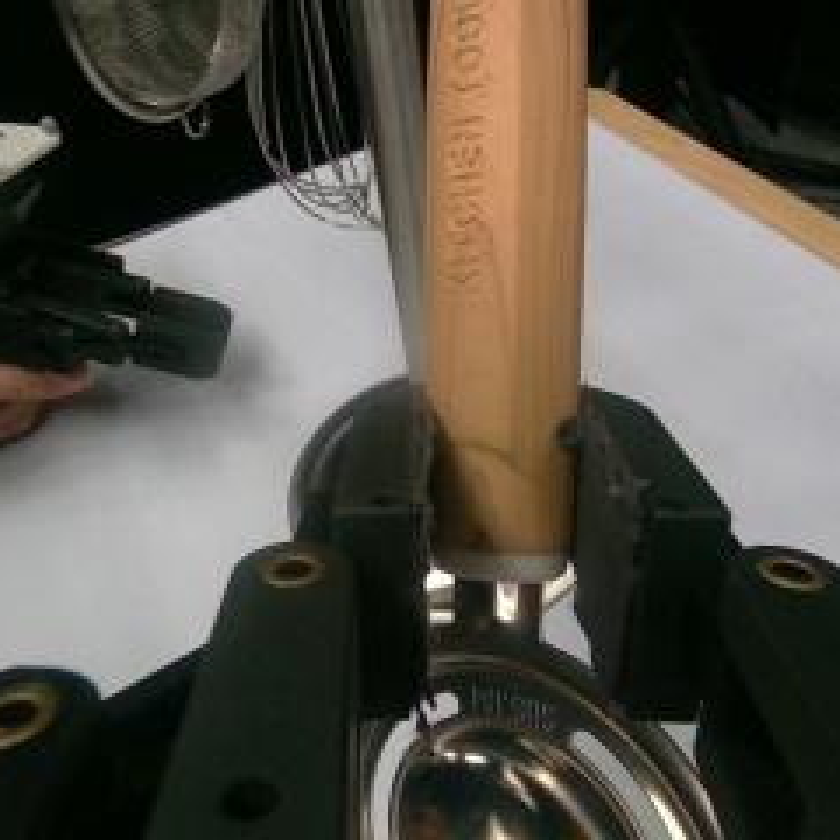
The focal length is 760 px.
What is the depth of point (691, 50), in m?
1.36
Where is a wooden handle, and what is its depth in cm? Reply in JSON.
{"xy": [509, 43], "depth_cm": 9.2}
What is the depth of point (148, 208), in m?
1.35
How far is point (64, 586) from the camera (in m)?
0.34
